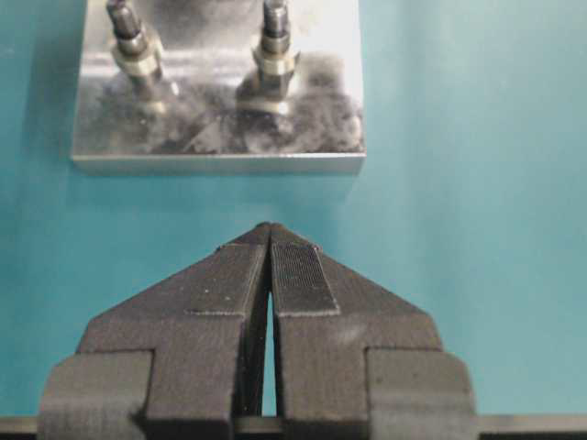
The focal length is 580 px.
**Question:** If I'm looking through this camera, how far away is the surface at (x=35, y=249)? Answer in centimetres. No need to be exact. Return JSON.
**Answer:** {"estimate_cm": 30}

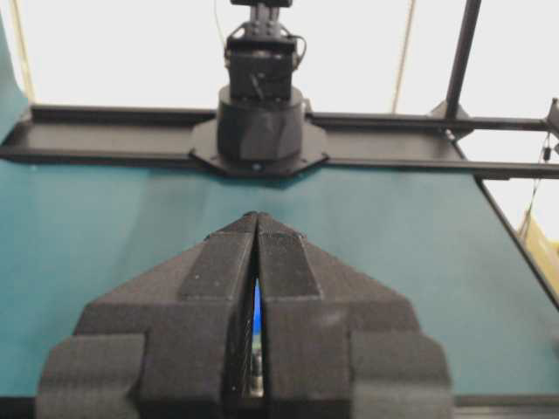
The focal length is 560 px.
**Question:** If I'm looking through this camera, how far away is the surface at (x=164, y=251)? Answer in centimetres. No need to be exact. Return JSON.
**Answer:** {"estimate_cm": 64}

